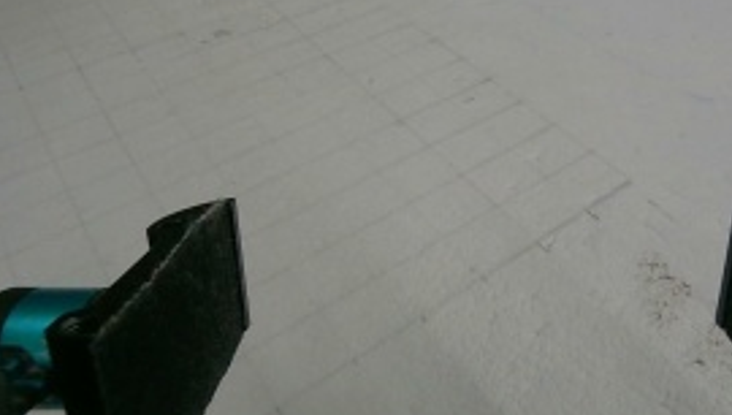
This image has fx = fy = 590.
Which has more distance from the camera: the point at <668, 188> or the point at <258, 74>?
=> The point at <258, 74>
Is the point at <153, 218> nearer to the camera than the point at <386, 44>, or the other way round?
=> The point at <153, 218>
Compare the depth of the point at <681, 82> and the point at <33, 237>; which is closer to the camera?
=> The point at <33, 237>
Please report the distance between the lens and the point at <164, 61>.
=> Approximately 0.279 metres
